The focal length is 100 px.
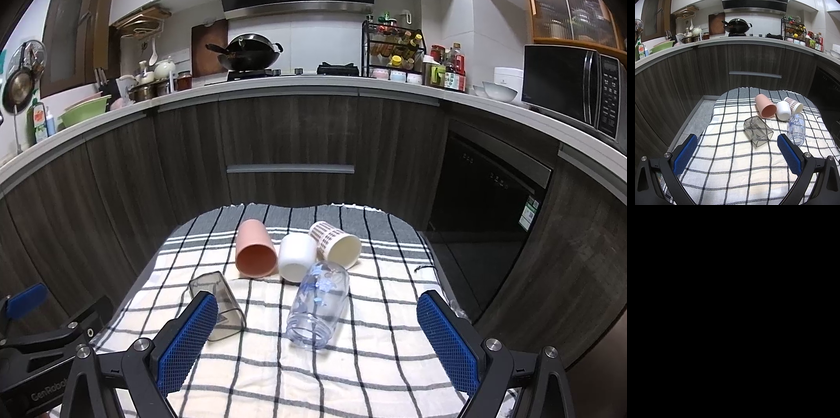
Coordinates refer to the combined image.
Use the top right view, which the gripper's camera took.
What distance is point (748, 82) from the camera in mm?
1106

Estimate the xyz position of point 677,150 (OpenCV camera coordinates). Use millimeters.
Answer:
(-55, 43, 67)

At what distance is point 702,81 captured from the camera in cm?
120.0

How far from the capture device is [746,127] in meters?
0.321

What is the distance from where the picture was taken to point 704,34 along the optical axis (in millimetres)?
1160

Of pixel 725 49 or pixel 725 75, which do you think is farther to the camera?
pixel 725 75

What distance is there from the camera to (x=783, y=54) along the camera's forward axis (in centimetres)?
83.6

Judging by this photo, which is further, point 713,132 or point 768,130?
point 713,132

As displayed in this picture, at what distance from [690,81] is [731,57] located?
52.1 cm

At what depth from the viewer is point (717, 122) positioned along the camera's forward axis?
395mm

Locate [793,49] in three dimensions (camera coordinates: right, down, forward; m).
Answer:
(0.581, -0.555, 0.777)

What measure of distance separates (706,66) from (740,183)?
1.153 m

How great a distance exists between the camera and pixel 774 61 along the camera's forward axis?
90.9 centimetres

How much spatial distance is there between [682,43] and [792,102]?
171.4 centimetres

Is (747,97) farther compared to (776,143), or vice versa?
(747,97)

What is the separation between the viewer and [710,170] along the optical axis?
226 mm

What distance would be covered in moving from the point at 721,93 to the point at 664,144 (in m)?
0.921
